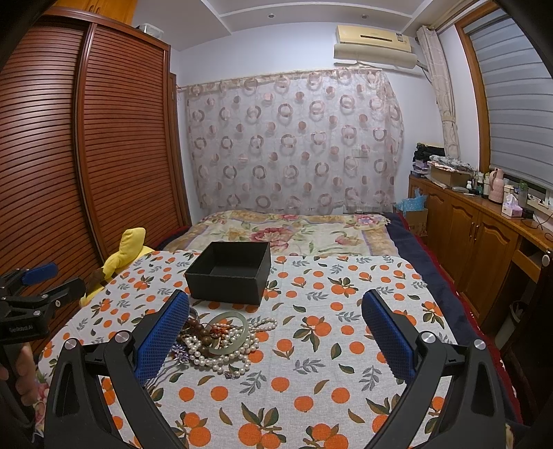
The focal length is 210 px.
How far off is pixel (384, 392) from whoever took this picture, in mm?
166 mm
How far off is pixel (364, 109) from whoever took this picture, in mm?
1723 mm
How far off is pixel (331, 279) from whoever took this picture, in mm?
386 mm
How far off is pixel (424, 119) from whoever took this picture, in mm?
1612 mm
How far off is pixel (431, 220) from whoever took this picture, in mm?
1501 mm
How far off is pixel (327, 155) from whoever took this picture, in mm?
1993 mm
